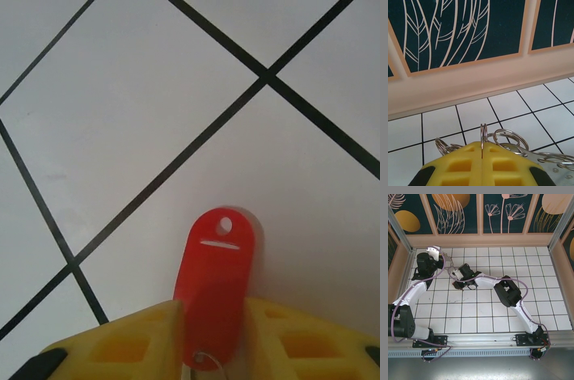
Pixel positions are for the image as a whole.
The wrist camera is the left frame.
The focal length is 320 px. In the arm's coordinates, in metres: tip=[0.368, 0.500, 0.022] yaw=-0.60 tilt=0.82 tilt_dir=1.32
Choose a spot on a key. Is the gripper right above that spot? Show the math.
Key: at (219, 278)
Spot straight below the gripper: (214, 315)
Offset right in the picture ≈ 0.001 m
Offset up in the picture ≈ 0.011 m
Picture right, in the arm's axes = (cos(yaw), sin(yaw)) = (cos(-0.60), sin(-0.60)) = (0.825, -0.565)
Picture up, in the arm's axes = (-sin(yaw), cos(yaw)) = (0.565, 0.825)
Move = offset right × picture right + offset up × picture up = 0.001 × (0.825, -0.565) + 0.011 × (0.565, 0.825) = (0.007, 0.009) m
New position = tip + move = (0.368, 0.500) + (0.007, 0.009) = (0.375, 0.509) m
Length of the move = √(0.007² + 0.009²) = 0.011 m
Lined up (within 0.02 m)? 0.011 < 0.02, so yes
